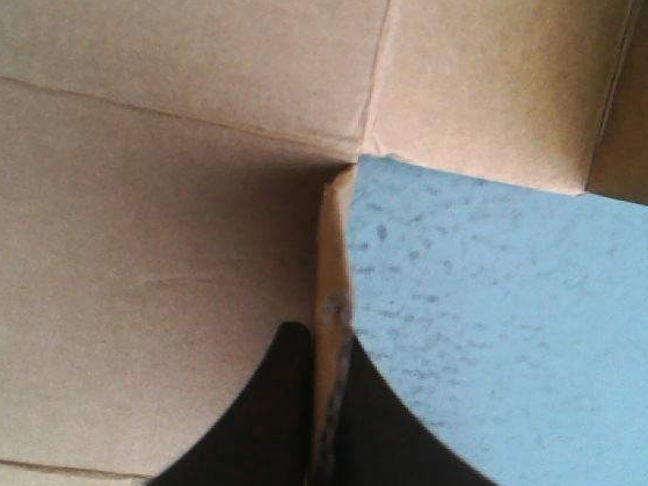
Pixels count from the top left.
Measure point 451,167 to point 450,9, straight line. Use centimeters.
They're about 5.3 cm apart.
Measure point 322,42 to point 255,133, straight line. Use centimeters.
They're about 3.6 cm apart.
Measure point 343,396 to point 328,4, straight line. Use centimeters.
They're about 13.2 cm apart.
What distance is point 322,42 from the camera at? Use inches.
7.1 in, roughly.
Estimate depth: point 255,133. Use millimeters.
The depth is 182 mm.
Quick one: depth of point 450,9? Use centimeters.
I'd say 18.8 cm.
